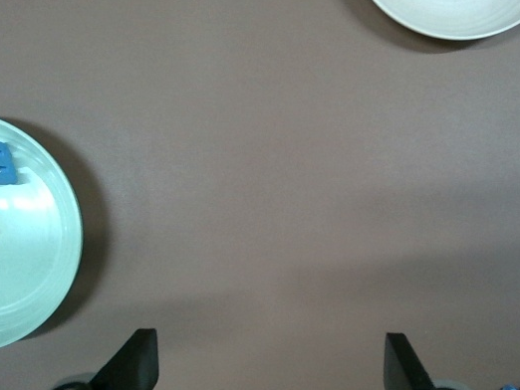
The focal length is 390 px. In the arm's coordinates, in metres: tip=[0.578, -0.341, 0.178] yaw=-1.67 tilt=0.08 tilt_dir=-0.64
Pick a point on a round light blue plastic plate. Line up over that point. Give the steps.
Round light blue plastic plate: pixel (26, 266)
Where the gripper would land: (276, 270)
Error right in the picture ≈ -0.217 m
Error up in the picture ≈ 0.011 m
Picture right, in the arm's axes = (cos(yaw), sin(yaw)) = (cos(-1.67), sin(-1.67)) = (-0.099, -0.995)
Picture up, in the arm's axes = (-sin(yaw), cos(yaw)) = (0.995, -0.099)
Move = error right * picture right + error up * picture up = -0.217 * (-0.099, -0.995) + 0.011 * (0.995, -0.099) = (0.032, 0.215) m
New position = tip + move = (0.578, -0.341) + (0.032, 0.215) = (0.610, -0.126) m
Length of the move = sqrt(0.032^2 + 0.215^2) = 0.217 m
Already lined up (within 0.02 m)? 0.217 >= 0.02, so no
